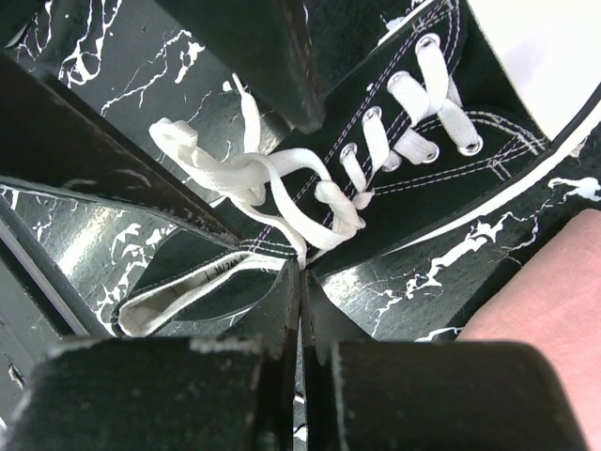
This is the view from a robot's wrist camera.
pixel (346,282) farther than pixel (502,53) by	7.8 centimeters.
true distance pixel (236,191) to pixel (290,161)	2.4 centimeters.
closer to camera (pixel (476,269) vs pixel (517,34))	Pixel (517,34).
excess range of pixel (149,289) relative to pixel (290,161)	3.0 centimeters.
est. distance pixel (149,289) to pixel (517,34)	18.5 centimeters.
